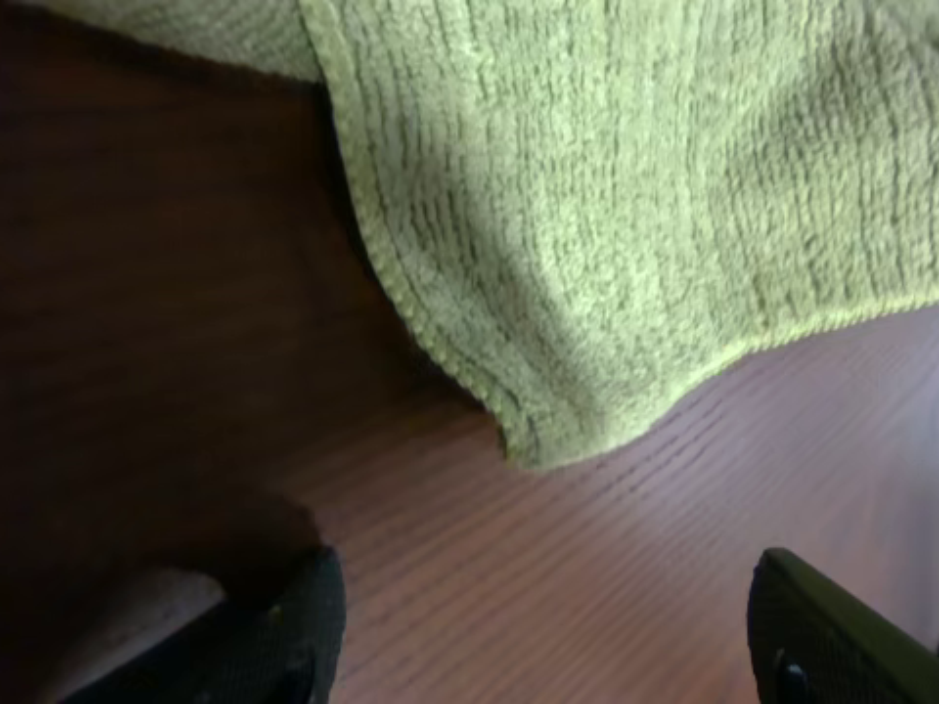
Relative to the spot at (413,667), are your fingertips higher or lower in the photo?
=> higher
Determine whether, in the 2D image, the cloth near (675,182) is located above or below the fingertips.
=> above
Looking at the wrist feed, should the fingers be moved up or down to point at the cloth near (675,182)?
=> up
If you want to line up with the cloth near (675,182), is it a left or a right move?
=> right
